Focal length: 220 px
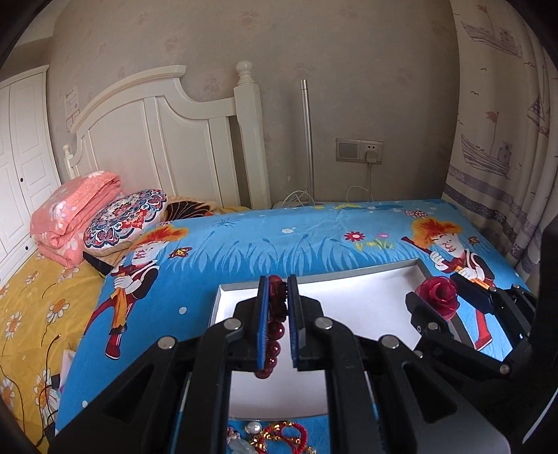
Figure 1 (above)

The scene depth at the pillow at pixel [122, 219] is 0.58 metres.
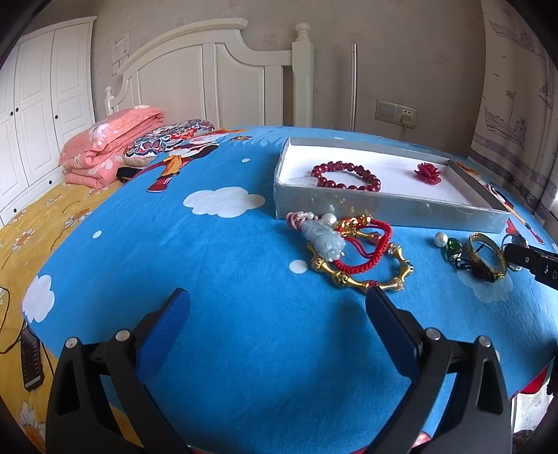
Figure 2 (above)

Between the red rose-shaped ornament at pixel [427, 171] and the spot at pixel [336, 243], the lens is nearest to the spot at pixel [336, 243].
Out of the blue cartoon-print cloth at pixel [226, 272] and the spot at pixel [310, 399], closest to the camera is the spot at pixel [310, 399].
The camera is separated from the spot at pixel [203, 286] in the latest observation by 0.13 metres.
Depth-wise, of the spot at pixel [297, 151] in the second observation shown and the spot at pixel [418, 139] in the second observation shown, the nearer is the spot at pixel [297, 151] in the second observation shown.
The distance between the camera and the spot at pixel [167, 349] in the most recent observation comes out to 0.08 metres.
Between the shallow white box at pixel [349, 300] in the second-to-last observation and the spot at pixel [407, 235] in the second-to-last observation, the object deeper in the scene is the spot at pixel [407, 235] in the second-to-last observation.
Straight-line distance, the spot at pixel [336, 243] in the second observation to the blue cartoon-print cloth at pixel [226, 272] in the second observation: 0.08 metres.
